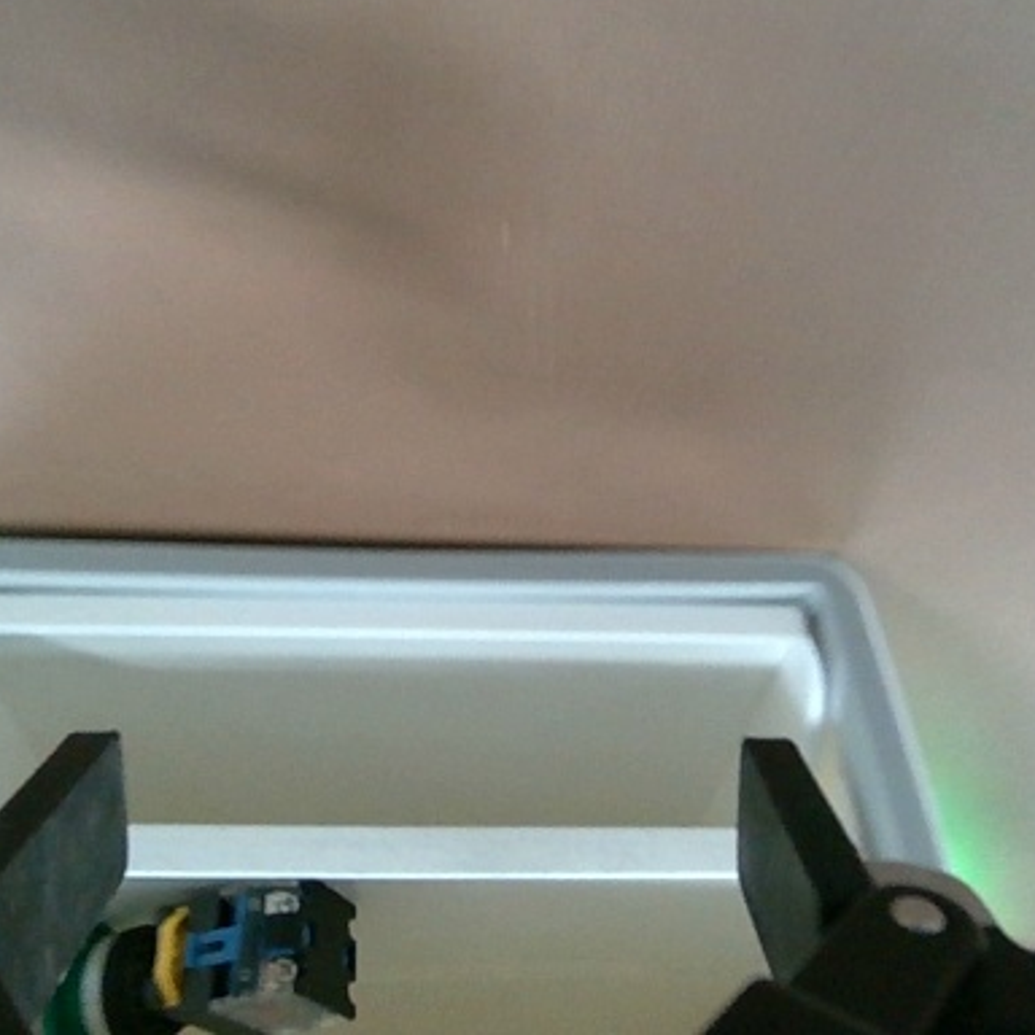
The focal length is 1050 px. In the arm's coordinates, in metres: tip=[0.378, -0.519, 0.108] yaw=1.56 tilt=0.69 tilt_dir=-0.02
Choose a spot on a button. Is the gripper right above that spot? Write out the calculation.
Button: at (233, 947)
Where the gripper would land: (448, 313)
Error right in the picture ~ -0.056 m
Error up in the picture ~ -0.115 m
Picture right, in the arm's axes = (cos(yaw), sin(yaw)) = (cos(1.56), sin(1.56)) = (0.011, 1.000)
Picture up, in the arm's axes = (-sin(yaw), cos(yaw)) = (-1.000, 0.011)
Move = error right * picture right + error up * picture up = -0.056 * (0.011, 1.000) + (-0.115) * (-1.000, 0.011) = (0.114, -0.057) m
Target = tip + move = (0.378, -0.519) + (0.114, -0.057) = (0.492, -0.576) m
Distance to move = sqrt(0.114**2 + (-0.057)**2) = 0.127 m
Lined up (within 0.02 m)? 0.127 >= 0.02, so no
